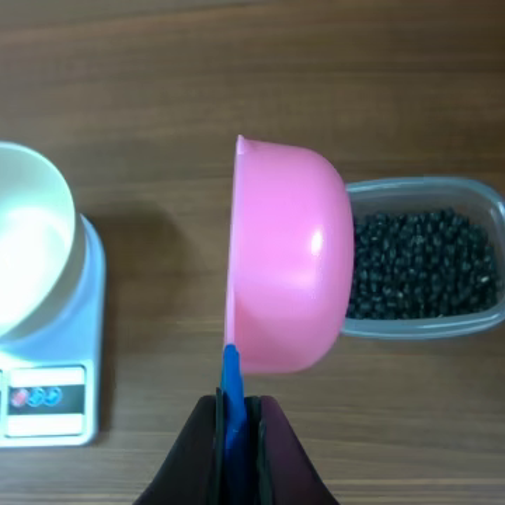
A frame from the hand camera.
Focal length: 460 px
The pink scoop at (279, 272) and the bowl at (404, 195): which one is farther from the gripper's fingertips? The bowl
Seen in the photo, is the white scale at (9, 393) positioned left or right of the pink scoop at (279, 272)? Left
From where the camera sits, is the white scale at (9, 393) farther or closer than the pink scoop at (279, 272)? Farther
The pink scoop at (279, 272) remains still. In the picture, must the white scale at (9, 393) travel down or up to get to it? Up
